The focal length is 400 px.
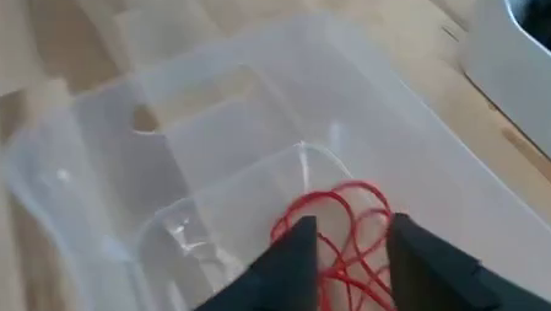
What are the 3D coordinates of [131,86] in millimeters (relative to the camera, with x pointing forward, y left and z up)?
(273, 93, 45)

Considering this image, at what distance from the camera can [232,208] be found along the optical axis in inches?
8.46

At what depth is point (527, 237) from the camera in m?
0.191

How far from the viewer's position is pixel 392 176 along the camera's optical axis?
0.219 meters

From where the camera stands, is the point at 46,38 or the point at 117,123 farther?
the point at 46,38

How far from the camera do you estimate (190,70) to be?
277mm

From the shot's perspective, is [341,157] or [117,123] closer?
[341,157]

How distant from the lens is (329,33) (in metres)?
0.290

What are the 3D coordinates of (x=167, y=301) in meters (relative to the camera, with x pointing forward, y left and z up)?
(0.191, 0.050, -0.068)

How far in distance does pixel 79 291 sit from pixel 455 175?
0.202 metres

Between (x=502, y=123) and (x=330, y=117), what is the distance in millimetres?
106

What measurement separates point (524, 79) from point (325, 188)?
125 millimetres

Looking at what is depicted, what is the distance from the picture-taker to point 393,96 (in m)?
0.252

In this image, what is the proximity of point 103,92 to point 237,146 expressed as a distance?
0.101 m

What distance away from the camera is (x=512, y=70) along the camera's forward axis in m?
0.212

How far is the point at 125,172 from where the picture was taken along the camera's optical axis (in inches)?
9.22

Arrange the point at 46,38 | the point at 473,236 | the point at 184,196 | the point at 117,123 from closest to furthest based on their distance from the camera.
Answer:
the point at 473,236
the point at 184,196
the point at 117,123
the point at 46,38
